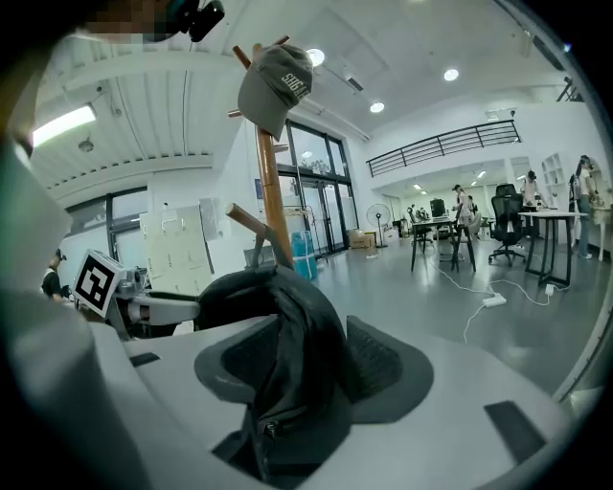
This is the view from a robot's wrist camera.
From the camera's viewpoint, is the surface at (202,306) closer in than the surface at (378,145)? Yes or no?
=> Yes.
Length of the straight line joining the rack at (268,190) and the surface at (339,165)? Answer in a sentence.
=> The rack at (268,190) and the surface at (339,165) sit about 18.9 feet from each other.
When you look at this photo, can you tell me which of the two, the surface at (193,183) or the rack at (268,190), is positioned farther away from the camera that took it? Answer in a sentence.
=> Of the surface at (193,183) and the rack at (268,190), the one sitting further away is the surface at (193,183).
